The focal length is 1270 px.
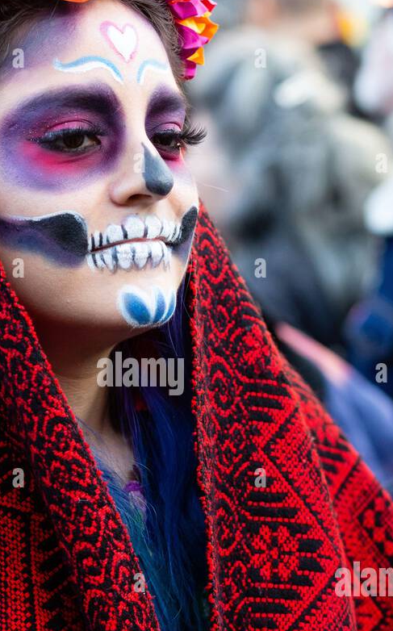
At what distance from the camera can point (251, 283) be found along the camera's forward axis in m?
3.95

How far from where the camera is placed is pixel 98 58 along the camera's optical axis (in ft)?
5.23

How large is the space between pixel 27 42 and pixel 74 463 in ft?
1.72

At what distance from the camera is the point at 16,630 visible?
152cm

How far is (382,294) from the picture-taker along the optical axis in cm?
366

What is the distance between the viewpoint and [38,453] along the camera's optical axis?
1.52 meters

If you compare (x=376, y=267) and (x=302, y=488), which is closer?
(x=302, y=488)

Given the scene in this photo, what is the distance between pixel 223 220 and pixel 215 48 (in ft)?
2.31

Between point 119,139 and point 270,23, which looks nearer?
point 119,139

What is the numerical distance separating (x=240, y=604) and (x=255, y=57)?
9.17 feet

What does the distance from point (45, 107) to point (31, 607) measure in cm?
61

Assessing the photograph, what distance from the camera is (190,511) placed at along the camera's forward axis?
1.81 meters

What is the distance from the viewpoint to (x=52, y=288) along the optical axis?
1.58 metres

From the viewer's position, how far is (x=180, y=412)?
1.85m

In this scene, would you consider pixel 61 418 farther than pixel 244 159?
No

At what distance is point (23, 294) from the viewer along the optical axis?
5.20 feet

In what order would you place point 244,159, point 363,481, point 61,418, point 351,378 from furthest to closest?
1. point 244,159
2. point 351,378
3. point 363,481
4. point 61,418

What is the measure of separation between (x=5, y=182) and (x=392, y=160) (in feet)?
10.7

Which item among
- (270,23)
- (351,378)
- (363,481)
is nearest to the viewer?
(363,481)

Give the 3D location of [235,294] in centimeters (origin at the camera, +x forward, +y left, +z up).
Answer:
(185, -6, 3)

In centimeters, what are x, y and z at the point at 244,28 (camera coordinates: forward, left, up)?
(605, -22, 133)

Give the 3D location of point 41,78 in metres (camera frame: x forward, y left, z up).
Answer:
(1.58, 0.19, 0.29)

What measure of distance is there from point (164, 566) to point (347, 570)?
280 mm
